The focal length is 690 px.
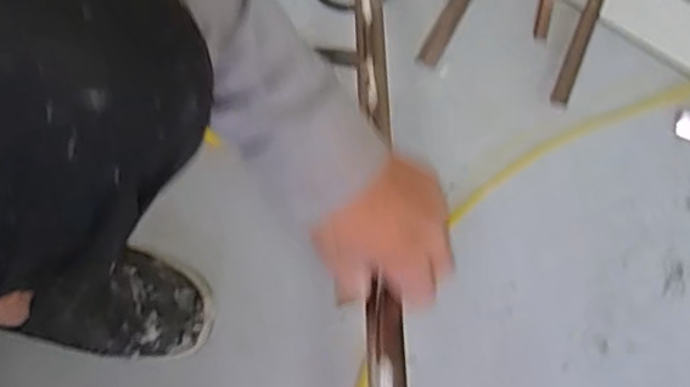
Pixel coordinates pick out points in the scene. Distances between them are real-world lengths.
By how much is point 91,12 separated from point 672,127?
0.668 m

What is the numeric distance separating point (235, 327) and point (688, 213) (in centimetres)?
47.0

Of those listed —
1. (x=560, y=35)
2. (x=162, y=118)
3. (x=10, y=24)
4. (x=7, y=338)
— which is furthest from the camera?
(x=560, y=35)

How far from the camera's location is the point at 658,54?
774 mm

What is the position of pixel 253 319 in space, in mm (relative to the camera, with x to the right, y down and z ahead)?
(-87, 119, 655)

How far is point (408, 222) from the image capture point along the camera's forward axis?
16.52 inches

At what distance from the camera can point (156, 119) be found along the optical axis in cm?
27.6

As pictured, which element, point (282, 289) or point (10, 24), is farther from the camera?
point (282, 289)

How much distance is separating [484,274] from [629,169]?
19.7cm

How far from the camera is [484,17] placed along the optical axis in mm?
796

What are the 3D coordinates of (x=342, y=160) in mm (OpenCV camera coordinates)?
(-1, -19, 395)

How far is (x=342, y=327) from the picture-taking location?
25.55 inches

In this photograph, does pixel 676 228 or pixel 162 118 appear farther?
pixel 676 228

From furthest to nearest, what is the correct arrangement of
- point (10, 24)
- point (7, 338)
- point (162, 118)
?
point (7, 338) → point (162, 118) → point (10, 24)

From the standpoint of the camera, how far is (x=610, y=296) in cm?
66.7

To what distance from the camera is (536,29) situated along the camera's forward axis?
2.554 feet

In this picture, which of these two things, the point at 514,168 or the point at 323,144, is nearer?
the point at 323,144

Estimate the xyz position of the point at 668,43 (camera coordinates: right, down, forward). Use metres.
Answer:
(0.368, -0.171, 0.776)

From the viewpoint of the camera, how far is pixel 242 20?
1.219 ft

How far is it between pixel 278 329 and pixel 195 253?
0.359ft

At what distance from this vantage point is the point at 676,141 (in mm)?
740

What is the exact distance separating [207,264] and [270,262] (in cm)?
6.1

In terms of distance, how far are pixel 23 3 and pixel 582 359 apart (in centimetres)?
56.8
